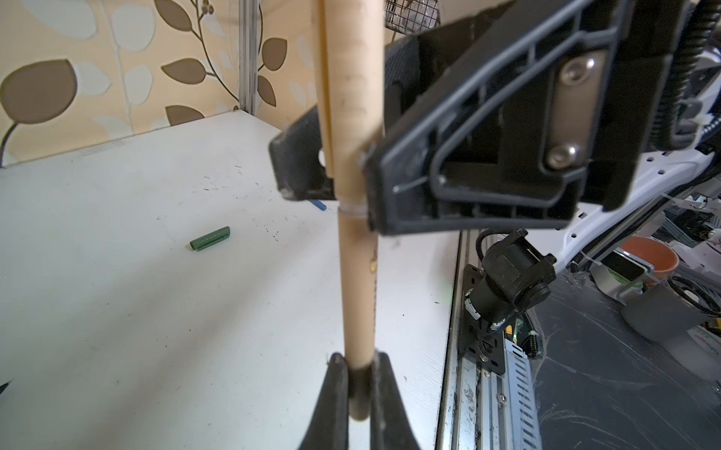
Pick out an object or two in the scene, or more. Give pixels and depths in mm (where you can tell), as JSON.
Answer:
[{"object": "green cap", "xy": [210, 239], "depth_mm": 380}, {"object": "tan cap", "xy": [352, 98]}, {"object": "tan pen", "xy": [357, 293], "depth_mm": 70}]

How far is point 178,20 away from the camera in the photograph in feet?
1.741

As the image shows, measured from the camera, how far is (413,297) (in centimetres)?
42.6

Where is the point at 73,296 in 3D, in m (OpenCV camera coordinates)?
(-0.325, 0.076, 0.284)

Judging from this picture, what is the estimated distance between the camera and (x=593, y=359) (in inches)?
17.27

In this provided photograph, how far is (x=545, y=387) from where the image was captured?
371 millimetres

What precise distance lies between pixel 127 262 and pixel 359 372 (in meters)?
0.391

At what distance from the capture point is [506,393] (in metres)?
0.346

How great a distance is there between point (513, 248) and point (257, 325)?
36.5 centimetres

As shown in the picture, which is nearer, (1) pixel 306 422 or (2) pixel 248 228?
(1) pixel 306 422

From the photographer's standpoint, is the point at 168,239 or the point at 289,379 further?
the point at 168,239

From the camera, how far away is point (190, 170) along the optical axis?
0.492 meters

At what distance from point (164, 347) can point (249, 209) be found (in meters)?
0.243

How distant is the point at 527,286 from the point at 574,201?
32.6cm

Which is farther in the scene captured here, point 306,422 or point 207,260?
point 207,260

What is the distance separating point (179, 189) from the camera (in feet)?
1.467

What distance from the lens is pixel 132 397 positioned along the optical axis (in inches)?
9.42

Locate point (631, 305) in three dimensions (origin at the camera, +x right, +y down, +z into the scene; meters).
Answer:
(0.584, 0.164, 0.540)
